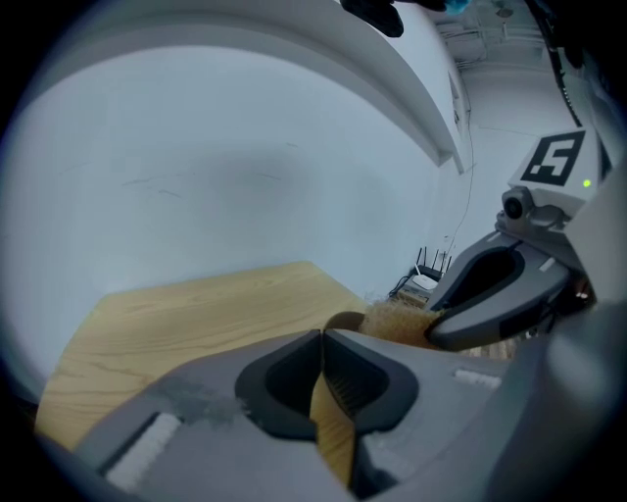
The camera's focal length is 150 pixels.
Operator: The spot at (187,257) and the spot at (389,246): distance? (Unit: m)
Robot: Around 0.854 m
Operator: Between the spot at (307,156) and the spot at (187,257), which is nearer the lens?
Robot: The spot at (187,257)
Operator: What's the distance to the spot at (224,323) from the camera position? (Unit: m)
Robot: Around 0.200 m
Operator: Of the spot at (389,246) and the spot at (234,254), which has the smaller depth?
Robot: The spot at (234,254)
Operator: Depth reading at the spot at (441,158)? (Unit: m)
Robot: Around 0.882 m
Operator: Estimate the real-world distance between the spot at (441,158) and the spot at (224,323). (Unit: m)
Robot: Around 1.641 m
